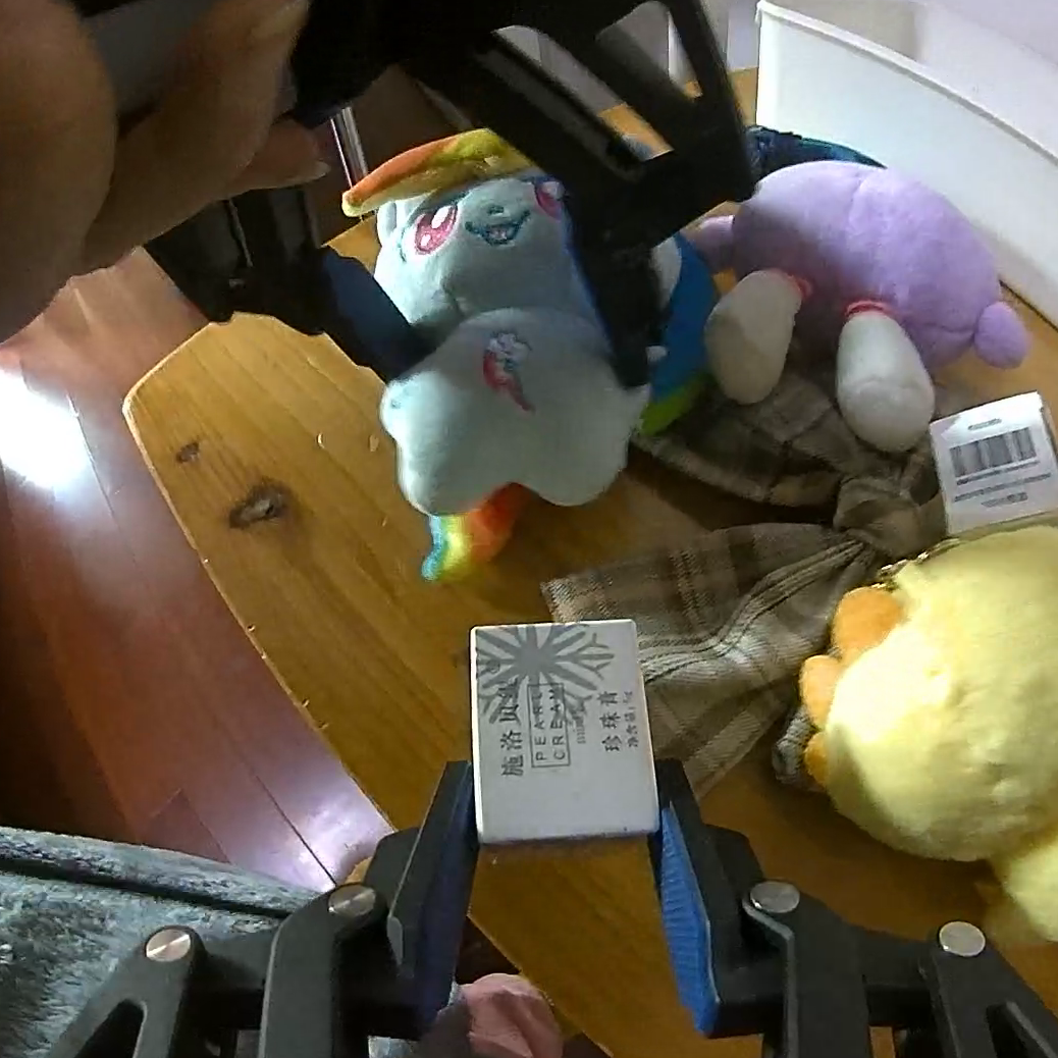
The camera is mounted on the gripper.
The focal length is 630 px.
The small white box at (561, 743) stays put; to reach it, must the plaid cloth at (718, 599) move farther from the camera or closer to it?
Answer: closer
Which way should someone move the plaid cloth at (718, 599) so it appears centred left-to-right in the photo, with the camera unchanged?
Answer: left
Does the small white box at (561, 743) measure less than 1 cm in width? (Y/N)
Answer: N
